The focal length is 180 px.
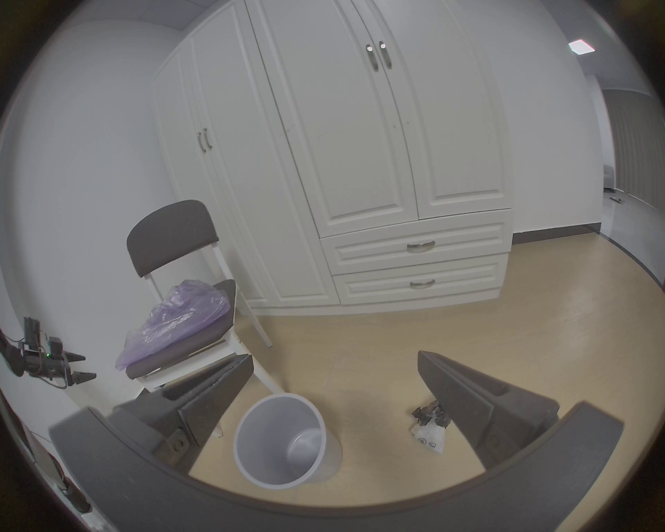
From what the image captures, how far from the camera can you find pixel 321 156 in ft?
1.91

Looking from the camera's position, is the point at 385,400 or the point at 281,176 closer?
the point at 385,400

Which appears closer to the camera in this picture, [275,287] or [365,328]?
[365,328]

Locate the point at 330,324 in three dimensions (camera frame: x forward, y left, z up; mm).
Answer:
(920, 13, -304)

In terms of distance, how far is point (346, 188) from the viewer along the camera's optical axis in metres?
0.62

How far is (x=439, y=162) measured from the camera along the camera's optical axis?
1.641 ft

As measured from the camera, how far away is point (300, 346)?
0.83 metres

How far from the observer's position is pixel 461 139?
43.8 cm

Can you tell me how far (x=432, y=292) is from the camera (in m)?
0.75

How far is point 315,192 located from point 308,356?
2.310 feet

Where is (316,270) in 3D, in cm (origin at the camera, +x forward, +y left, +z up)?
(83.5, 7.7, -1.8)

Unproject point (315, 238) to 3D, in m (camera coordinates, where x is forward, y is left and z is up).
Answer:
(0.754, 0.075, 0.120)

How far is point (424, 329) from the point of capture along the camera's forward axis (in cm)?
71.1

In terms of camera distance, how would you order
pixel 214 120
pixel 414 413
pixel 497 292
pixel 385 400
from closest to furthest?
pixel 414 413
pixel 385 400
pixel 214 120
pixel 497 292

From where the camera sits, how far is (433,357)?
0.259ft

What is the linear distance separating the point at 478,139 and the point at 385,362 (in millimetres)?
877

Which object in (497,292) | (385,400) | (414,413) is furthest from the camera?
(497,292)

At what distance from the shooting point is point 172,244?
1.769ft

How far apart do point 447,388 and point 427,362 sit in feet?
0.07

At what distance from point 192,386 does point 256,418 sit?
48.5 cm

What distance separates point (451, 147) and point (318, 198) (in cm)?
51.5

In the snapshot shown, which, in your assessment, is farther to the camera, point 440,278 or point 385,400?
point 440,278

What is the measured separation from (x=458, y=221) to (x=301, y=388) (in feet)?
2.88
